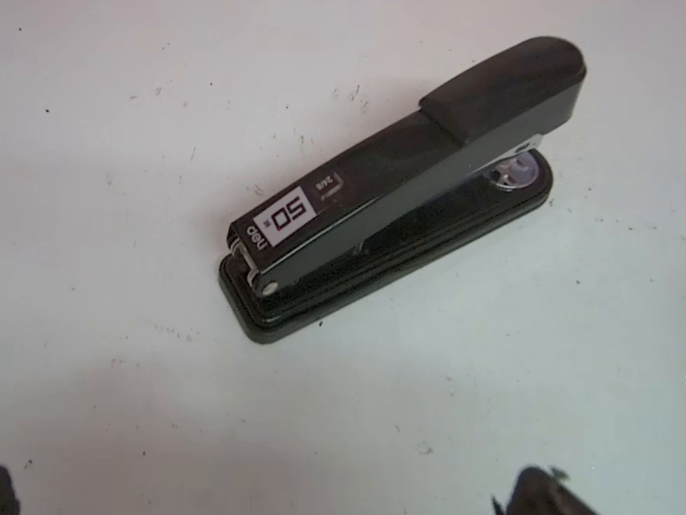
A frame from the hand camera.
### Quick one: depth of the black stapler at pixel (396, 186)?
About 177 mm.

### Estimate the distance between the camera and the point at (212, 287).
About 195 mm.

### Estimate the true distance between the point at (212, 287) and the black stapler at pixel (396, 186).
About 79 mm.

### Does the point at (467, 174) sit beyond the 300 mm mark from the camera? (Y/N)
N.

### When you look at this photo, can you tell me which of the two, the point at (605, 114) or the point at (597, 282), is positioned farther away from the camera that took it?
The point at (605, 114).

